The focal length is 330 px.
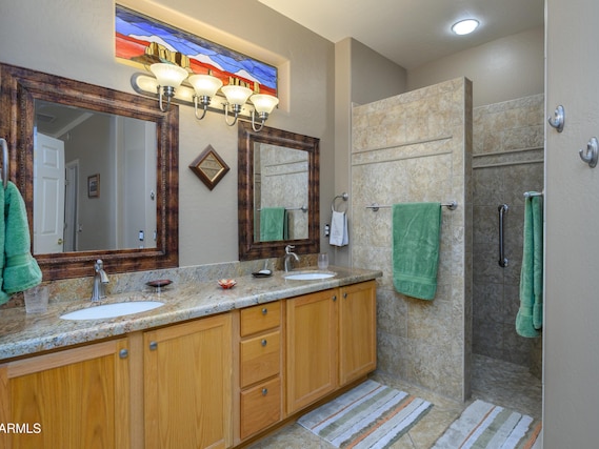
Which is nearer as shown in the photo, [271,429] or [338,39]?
[271,429]

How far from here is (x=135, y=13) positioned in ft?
6.29

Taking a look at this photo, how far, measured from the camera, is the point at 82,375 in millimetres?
1215

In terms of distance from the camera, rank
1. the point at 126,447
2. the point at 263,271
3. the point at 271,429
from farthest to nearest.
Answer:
the point at 263,271 > the point at 271,429 > the point at 126,447

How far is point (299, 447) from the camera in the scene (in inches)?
72.5

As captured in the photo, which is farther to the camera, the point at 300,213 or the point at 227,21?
the point at 300,213

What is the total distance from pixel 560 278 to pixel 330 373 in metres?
1.49

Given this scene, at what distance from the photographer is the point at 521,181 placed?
2792 mm

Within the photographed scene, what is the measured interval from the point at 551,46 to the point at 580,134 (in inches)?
19.7

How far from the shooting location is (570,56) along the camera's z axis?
107cm

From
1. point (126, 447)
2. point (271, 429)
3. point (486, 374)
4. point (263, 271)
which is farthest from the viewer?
point (486, 374)

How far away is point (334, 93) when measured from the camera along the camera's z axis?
292 centimetres

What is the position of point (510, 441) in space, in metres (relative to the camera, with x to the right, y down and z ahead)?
(1.19, 1.22, 1.86)

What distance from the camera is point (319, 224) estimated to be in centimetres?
283

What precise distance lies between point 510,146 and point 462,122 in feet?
3.00

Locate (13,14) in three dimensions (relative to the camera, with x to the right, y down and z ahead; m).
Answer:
(-1.29, -0.95, 1.50)

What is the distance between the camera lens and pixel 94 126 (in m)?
1.72

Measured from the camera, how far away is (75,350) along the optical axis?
1.20m

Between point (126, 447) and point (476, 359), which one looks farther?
point (476, 359)

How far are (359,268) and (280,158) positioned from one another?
3.68 feet

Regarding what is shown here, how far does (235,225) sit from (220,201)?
20cm

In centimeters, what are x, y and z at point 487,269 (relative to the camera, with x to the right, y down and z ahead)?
(173, 41, 302)

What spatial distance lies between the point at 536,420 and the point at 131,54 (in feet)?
10.8
